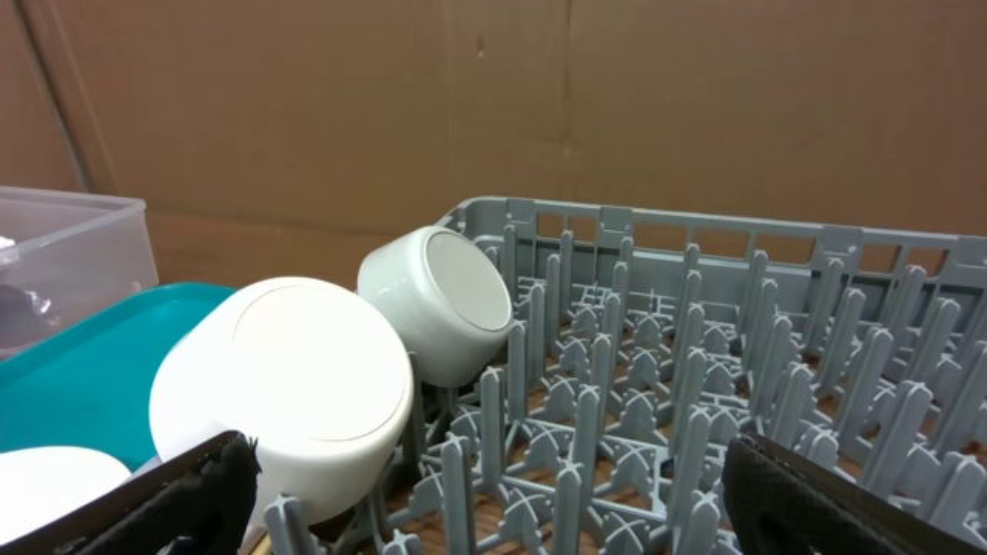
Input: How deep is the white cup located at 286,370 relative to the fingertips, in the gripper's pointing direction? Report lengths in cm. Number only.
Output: 10.6
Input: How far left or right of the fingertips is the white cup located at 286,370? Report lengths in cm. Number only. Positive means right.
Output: -8.8
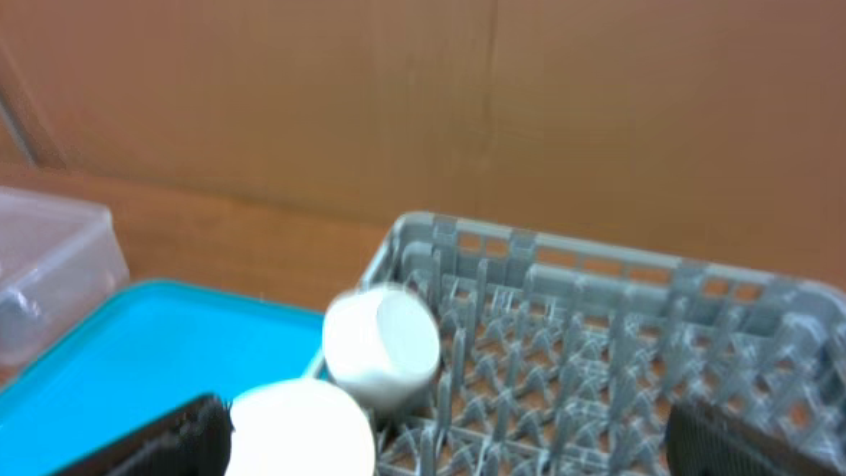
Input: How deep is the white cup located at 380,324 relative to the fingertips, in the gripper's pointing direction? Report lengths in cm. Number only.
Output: 26.6
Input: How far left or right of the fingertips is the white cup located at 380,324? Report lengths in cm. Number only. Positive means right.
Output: -5.9
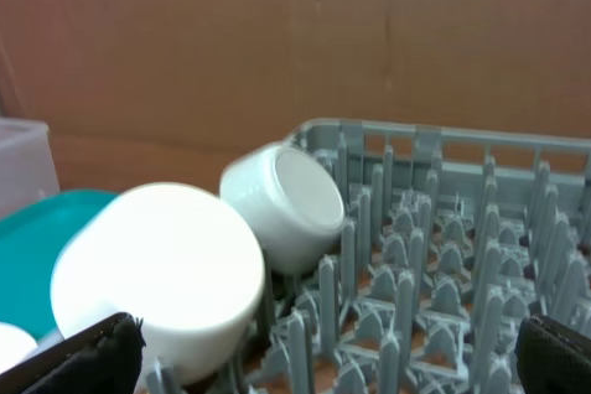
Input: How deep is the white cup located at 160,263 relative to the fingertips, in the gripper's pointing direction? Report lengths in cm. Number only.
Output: 10.4
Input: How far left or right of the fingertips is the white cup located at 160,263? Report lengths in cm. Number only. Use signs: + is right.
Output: -9.0
